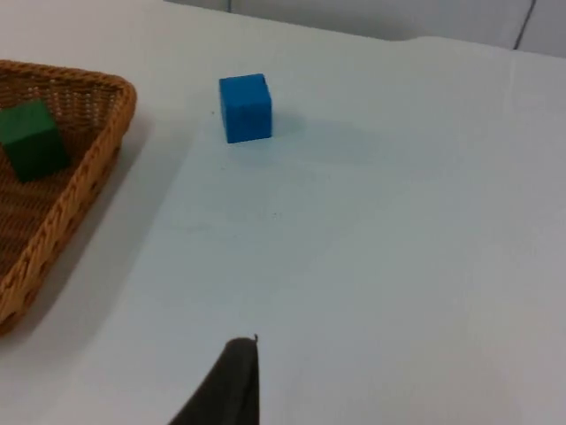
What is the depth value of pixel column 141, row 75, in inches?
25.9 in.
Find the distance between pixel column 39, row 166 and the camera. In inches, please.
20.5 in.
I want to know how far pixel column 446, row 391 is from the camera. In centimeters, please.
40.3 cm.
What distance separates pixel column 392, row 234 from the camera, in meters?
0.501 m.
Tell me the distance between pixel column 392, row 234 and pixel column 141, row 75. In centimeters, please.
36.8 cm.
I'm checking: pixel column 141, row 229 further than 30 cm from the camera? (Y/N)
Y.
